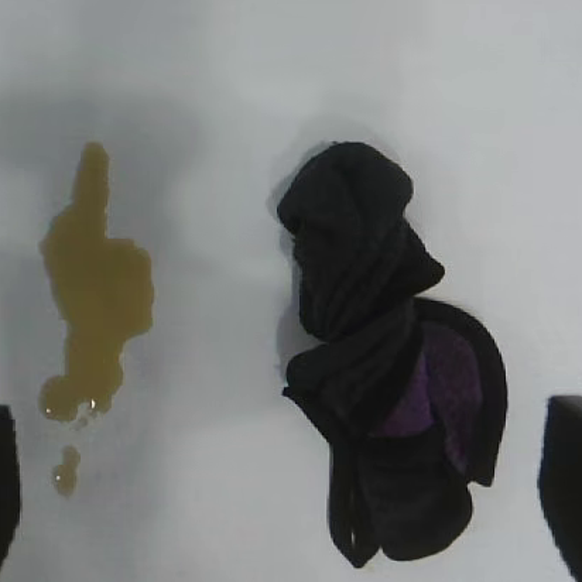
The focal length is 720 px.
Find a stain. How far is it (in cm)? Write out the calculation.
Position in the image: (99, 276)
Endpoints: (96, 416), (98, 144)
Apparent size = sqrt((98 - 96)**2 + (416 - 144)**2) = 272 px
True size ~ 11.0 cm
Depth = focal length * true size / apparent size = 720 * 11.0 / 272 = 29.1 cm
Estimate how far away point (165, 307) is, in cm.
28.6
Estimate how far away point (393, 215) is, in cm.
24.2
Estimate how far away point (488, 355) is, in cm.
24.5
